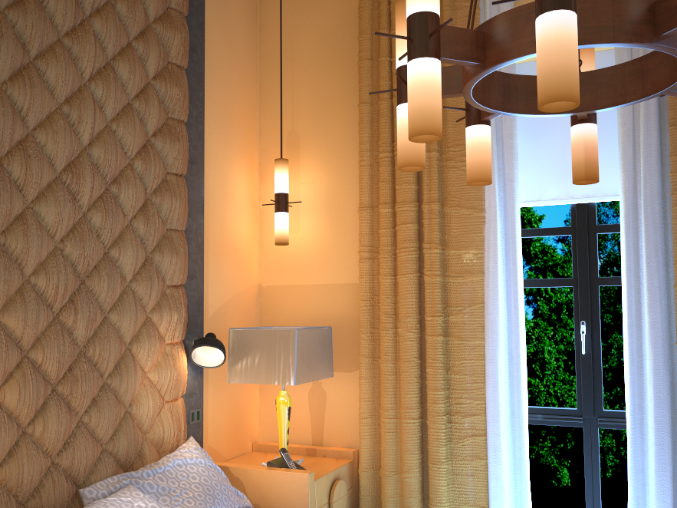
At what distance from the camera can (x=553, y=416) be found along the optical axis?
391 centimetres

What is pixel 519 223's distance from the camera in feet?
12.3

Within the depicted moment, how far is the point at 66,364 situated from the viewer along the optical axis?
2.79 meters

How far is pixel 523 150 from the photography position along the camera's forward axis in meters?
4.07

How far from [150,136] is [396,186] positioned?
138 cm

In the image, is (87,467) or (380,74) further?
(380,74)

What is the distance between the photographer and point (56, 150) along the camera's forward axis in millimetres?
2800

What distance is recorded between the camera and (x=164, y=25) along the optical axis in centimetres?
352

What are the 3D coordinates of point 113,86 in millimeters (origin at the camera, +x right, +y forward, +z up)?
(-1031, 3127, 768)

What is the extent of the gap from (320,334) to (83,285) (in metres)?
1.40

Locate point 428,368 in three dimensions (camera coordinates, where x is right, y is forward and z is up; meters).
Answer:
(0.50, 3.75, -0.63)

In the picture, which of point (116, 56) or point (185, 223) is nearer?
point (116, 56)

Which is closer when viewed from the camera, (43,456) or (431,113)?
(431,113)

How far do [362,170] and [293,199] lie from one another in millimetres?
603

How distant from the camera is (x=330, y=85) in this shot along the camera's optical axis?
4.37 meters

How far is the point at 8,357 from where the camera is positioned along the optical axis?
2528 millimetres

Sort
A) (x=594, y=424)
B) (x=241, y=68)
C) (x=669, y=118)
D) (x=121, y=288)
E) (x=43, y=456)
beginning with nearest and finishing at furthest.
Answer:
(x=43, y=456), (x=121, y=288), (x=669, y=118), (x=594, y=424), (x=241, y=68)

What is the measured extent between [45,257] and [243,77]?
6.84ft

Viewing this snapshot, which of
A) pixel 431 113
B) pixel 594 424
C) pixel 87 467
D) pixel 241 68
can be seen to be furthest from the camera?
pixel 241 68

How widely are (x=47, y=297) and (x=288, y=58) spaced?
2.44 metres

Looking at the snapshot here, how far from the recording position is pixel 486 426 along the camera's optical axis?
12.1ft

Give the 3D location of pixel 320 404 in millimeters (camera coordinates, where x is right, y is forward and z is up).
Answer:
(-110, 4223, -941)

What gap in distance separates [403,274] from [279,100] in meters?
1.52
